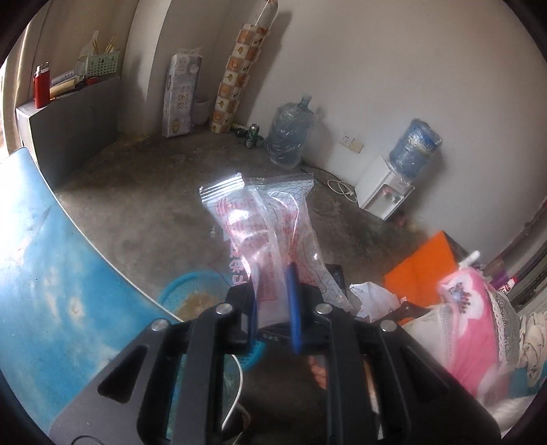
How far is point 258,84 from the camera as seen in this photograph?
46.75 inches

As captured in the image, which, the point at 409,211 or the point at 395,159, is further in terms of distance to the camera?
the point at 409,211

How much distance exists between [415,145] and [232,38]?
136.5 cm

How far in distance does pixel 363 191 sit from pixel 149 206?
1.275 meters

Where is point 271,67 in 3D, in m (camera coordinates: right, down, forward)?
(-0.019, -0.965, 1.098)

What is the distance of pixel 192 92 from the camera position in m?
0.962

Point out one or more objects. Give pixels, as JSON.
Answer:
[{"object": "clear wrapper", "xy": [270, 240]}, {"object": "tabletop", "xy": [51, 274]}]

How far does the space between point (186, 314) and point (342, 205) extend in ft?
3.637

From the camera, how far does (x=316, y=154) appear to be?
1.422 m

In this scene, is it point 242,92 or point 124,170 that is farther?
point 242,92

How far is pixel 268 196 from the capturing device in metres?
0.140

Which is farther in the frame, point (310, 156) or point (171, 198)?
point (310, 156)

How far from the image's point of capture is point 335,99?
45.59 inches

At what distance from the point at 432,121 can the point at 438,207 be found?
2.490ft

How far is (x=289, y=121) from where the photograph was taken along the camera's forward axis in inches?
43.38

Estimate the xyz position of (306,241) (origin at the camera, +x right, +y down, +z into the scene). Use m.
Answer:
(0.019, 0.015, 0.127)

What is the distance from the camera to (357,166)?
1404 mm

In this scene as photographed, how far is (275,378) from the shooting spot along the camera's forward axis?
1.620 feet
